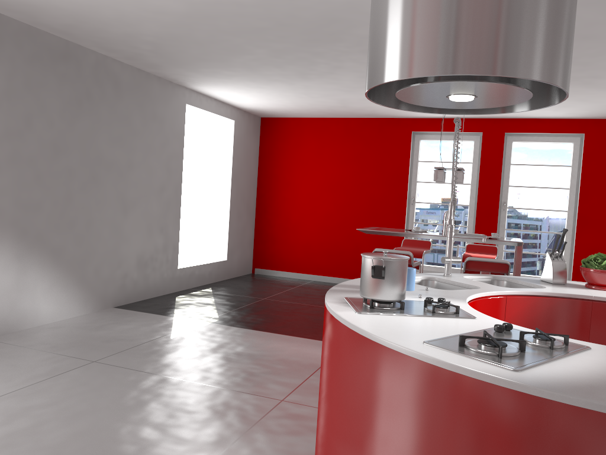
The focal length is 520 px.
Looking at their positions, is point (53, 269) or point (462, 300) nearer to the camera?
point (462, 300)

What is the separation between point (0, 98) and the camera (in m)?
4.20

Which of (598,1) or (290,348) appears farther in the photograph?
(290,348)

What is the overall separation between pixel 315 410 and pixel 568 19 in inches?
98.7

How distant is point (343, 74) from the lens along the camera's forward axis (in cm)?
545

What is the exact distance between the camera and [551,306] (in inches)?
108

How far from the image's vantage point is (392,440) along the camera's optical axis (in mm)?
1526

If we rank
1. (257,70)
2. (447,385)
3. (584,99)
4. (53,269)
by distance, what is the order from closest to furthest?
(447,385) < (53,269) < (257,70) < (584,99)

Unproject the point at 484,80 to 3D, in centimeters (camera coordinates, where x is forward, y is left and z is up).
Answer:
(161, -56, 45)

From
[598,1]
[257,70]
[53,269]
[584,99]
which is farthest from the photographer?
[584,99]

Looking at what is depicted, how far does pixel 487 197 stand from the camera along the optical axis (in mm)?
7486

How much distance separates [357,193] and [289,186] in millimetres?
1134

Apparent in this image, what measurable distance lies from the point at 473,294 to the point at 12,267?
3.79 metres

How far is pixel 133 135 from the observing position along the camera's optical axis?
5742 millimetres

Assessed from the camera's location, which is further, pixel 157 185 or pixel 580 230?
pixel 580 230

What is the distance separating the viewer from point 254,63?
17.1 feet

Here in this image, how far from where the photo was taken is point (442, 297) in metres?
2.36

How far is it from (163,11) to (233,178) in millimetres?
4181

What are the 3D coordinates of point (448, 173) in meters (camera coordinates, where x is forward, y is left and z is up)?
(7.78, -2.16, 0.79)

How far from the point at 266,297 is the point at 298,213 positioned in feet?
6.98

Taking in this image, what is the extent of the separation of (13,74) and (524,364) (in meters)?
4.45

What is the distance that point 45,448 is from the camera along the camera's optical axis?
2545mm

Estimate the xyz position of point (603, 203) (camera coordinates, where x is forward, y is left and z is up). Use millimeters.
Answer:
(6982, -4004, 319)
